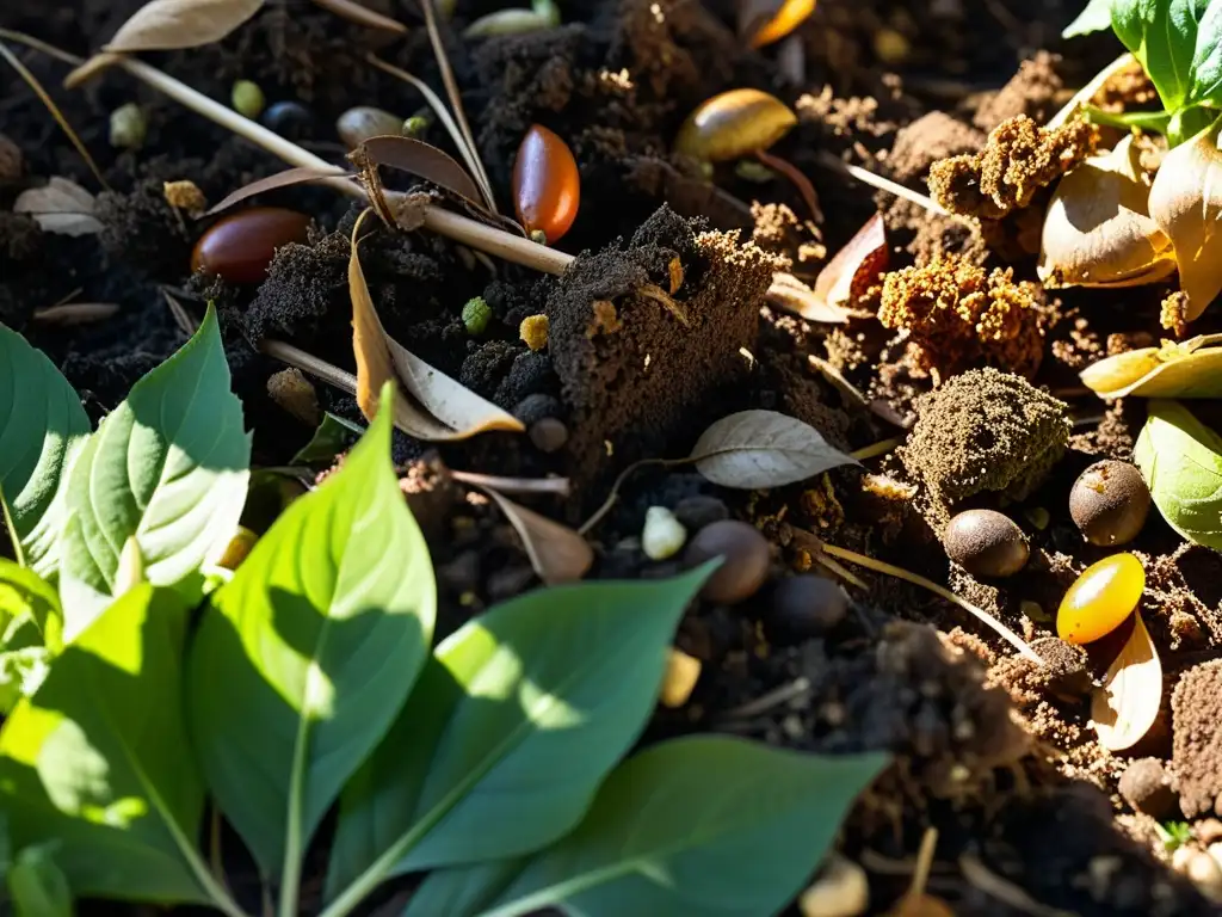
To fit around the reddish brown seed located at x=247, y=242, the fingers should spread 1.1 cm.
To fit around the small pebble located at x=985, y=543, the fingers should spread 0.9 cm.
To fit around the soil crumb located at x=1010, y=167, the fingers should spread 1.3 cm.
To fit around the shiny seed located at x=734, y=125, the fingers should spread 1.0 cm.
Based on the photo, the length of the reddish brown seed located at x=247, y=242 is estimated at 1.9 cm.
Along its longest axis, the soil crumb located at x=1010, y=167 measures 2.6 cm.
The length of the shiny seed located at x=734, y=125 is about 2.0 cm.
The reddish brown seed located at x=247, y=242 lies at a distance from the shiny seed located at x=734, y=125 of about 8.0 cm.
